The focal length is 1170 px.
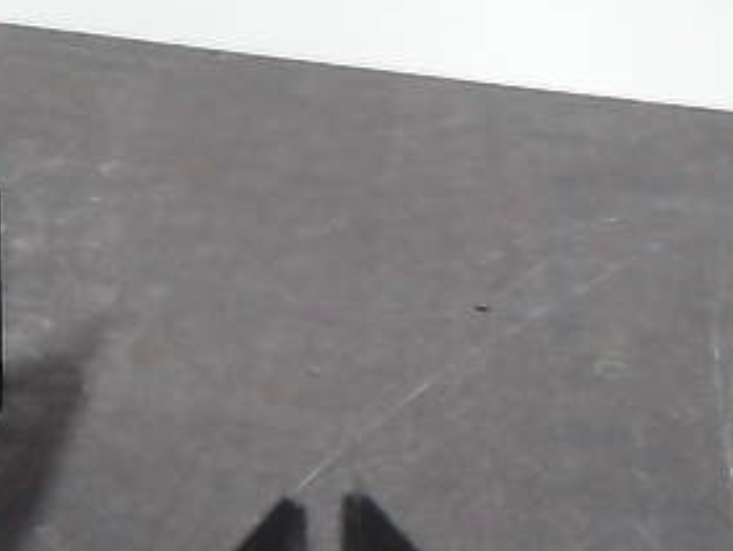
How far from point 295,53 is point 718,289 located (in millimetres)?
319

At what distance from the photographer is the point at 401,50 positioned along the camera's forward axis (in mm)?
722

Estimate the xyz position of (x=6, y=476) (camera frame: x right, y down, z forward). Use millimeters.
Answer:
(-107, 60, 345)

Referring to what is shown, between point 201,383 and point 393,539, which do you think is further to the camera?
point 201,383

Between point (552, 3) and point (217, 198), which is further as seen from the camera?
point (552, 3)

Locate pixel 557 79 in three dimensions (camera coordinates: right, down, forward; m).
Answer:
(0.118, -0.122, 0.729)

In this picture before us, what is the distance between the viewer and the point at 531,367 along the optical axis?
1.442ft

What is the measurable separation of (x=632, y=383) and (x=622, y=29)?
339 millimetres

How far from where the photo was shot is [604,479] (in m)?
0.384

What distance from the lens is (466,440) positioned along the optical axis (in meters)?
0.393

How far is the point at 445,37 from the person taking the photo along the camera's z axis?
71.8cm

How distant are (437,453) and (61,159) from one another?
0.260 meters

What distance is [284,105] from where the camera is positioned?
652 mm

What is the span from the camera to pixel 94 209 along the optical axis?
0.507 meters

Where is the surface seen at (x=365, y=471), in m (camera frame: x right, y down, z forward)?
(0.000, 0.062, 0.370)

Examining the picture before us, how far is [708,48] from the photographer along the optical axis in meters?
0.720

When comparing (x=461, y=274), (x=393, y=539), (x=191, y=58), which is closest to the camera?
(x=393, y=539)

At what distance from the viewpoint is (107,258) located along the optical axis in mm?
471

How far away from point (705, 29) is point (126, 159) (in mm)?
368

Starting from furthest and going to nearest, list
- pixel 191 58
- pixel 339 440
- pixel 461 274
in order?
pixel 191 58
pixel 461 274
pixel 339 440

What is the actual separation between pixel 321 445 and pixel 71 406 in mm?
82

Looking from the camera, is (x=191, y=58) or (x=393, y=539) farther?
(x=191, y=58)

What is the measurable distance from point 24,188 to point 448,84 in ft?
0.984
